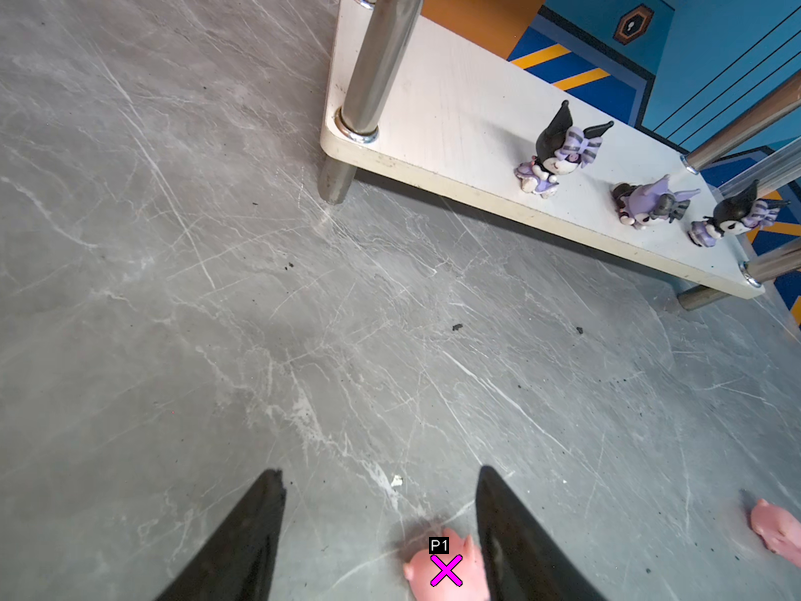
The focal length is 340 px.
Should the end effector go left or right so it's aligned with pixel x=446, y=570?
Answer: right
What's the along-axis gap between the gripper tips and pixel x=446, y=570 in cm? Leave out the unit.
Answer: 3.1
